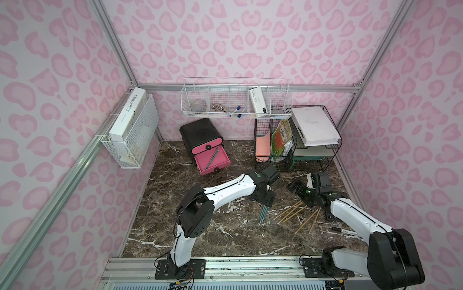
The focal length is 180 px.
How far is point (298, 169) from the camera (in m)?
1.068
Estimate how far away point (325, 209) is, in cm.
65.0
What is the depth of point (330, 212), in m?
0.625
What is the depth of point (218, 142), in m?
1.006
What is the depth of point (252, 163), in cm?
110.5
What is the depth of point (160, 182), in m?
1.023
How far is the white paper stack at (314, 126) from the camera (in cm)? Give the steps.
Physical size ≈ 20.0 cm
Endpoints: (294, 127), (333, 124)
Apparent size = √((333 − 294)² + (127 − 124)²) = 39 px
Distance from the camera = focal length × physical size / apparent size = 180 × 20.0 / 39 = 92.3 cm
